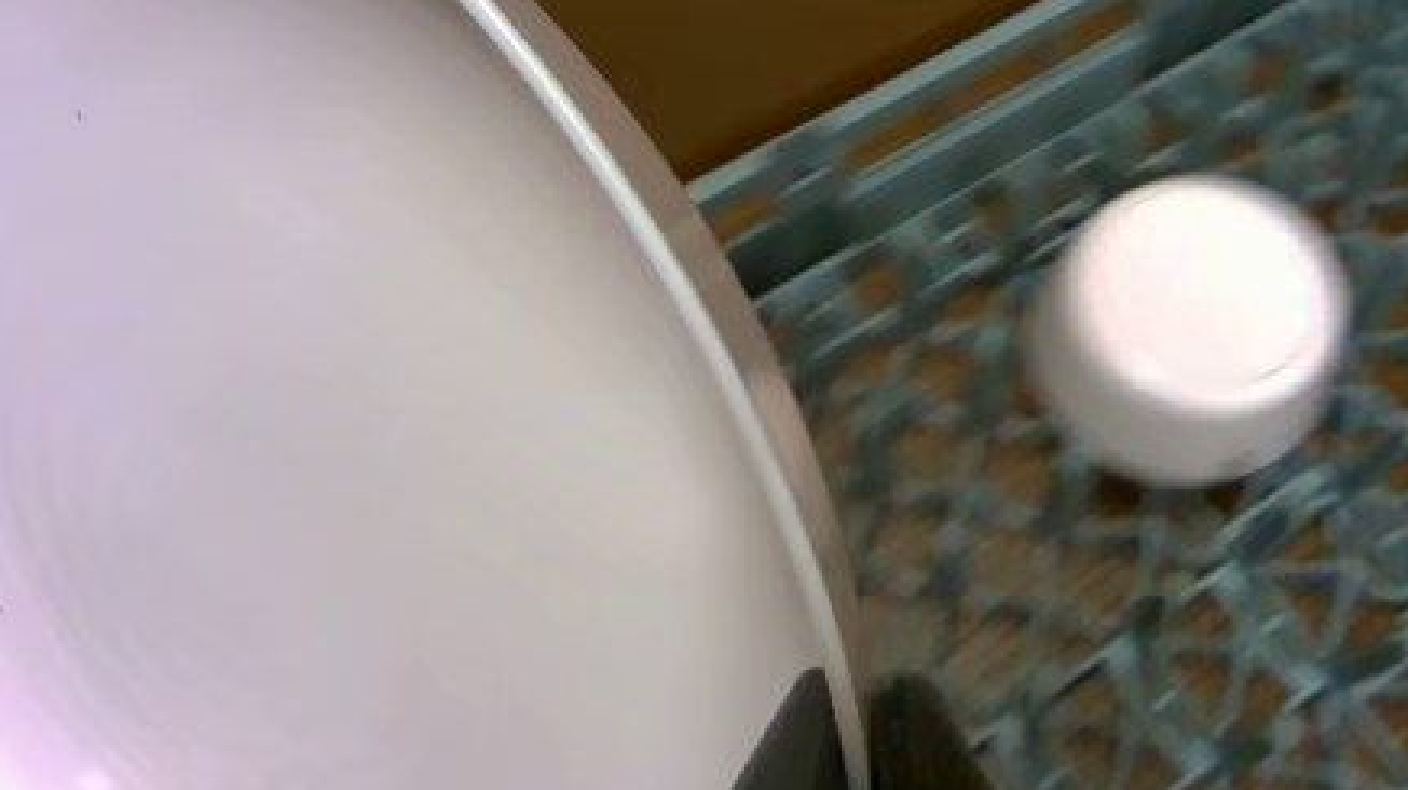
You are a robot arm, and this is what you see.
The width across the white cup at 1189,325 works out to twelve centimetres.
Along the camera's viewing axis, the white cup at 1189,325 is thirty-eight centimetres out.
